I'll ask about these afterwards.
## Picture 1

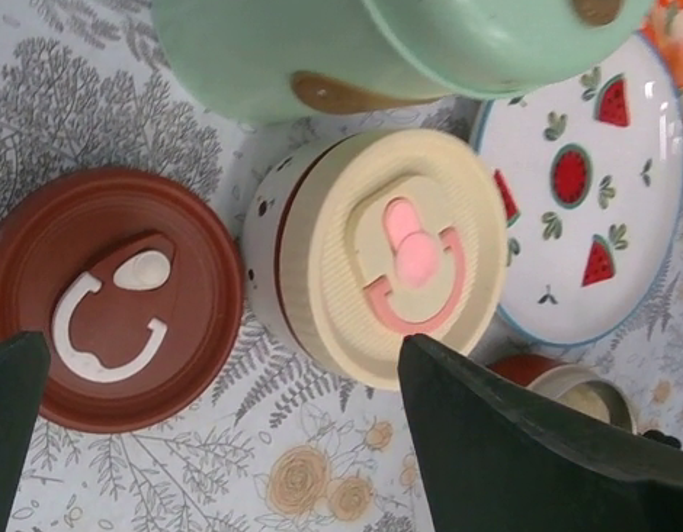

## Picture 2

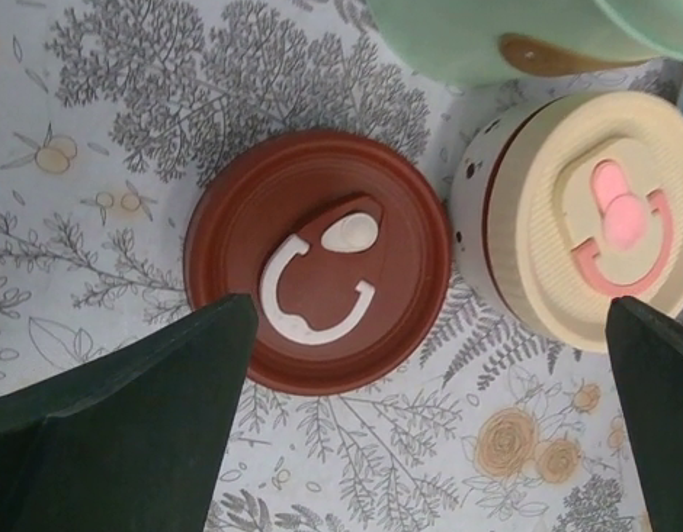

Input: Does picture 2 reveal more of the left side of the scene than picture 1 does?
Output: yes
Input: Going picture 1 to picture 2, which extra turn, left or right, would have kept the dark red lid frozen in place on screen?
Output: right
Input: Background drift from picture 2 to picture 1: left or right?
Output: left
